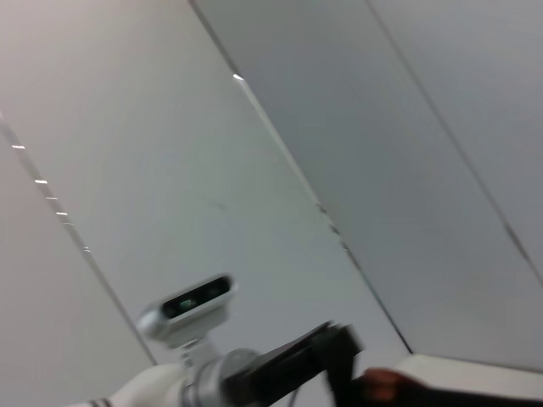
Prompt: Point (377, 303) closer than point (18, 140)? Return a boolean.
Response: false

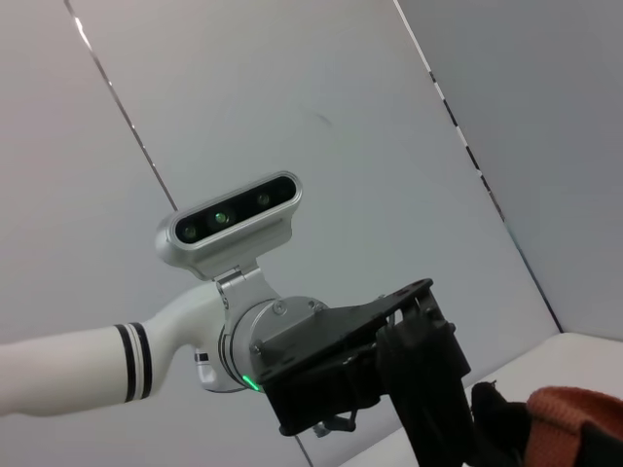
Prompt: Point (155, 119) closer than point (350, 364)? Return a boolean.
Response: false

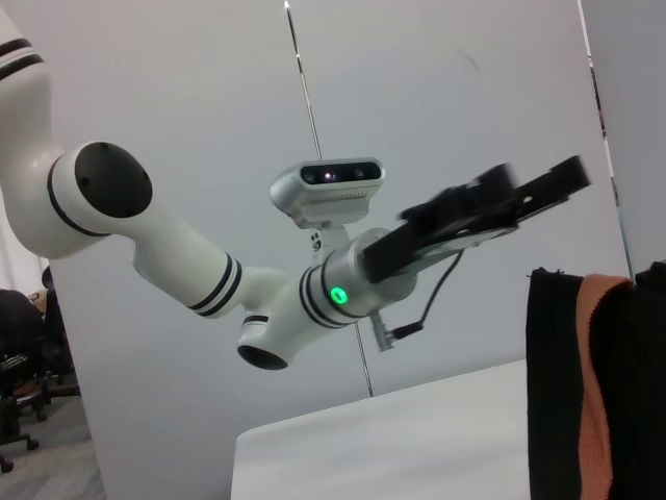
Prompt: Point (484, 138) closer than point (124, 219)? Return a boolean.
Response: false

